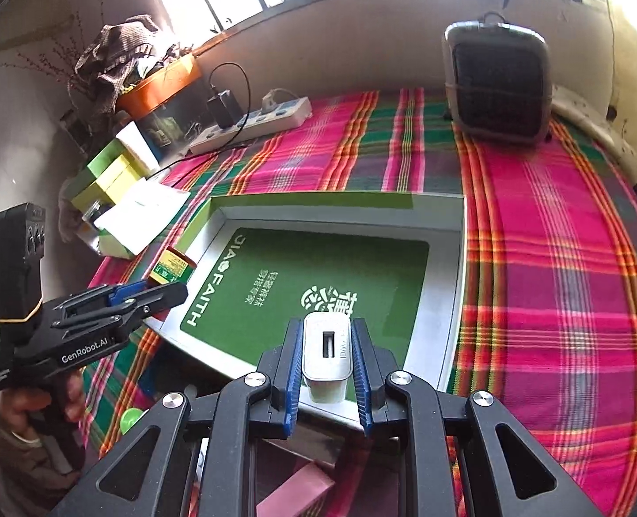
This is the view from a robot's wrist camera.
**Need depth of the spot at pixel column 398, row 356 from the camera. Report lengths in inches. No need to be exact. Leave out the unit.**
6

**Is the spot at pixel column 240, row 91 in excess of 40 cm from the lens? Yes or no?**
Yes

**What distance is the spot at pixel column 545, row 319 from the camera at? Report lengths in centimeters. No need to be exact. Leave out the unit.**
12

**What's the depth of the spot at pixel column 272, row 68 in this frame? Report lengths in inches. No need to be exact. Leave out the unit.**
19

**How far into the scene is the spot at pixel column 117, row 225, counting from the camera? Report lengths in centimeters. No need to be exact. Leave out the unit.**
31

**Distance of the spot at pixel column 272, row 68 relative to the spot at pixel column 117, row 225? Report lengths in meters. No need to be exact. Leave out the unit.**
0.45

